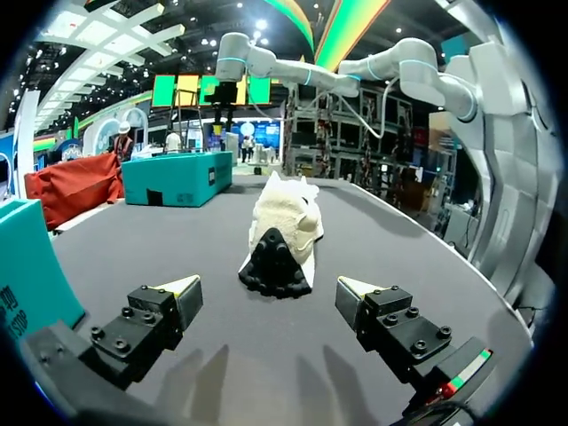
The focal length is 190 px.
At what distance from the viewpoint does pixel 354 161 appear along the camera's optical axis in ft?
8.02

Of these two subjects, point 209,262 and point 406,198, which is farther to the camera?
point 406,198

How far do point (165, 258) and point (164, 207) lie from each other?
0.926 ft

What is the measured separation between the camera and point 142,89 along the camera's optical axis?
4.02 metres

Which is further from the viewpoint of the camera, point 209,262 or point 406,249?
point 406,249

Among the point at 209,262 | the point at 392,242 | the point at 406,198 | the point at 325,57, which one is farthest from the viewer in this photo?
the point at 325,57

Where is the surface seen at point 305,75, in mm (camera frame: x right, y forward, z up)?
(107, 579, 526)

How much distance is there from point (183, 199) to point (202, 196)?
57 mm

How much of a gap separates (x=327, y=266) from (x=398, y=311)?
0.666 ft

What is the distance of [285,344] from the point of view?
0.14 meters

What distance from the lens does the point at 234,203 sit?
52.9 centimetres

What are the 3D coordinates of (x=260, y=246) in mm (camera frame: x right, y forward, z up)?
(-17, 180, -33)

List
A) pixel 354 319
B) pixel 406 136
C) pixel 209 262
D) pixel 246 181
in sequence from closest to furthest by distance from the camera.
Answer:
pixel 354 319 → pixel 209 262 → pixel 246 181 → pixel 406 136

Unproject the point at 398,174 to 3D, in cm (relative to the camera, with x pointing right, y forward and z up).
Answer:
(188.2, 247.5, 59.8)

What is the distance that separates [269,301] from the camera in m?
0.19

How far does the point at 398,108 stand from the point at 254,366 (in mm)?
3052

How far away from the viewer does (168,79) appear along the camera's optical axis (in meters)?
3.87

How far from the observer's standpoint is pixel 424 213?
2.65 m

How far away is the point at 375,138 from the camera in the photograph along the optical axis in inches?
89.54

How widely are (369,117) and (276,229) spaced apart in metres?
2.62

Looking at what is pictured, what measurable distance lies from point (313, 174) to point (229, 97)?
6.790 feet

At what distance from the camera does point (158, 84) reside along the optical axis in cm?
374.3

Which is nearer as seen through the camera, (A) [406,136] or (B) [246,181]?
(B) [246,181]
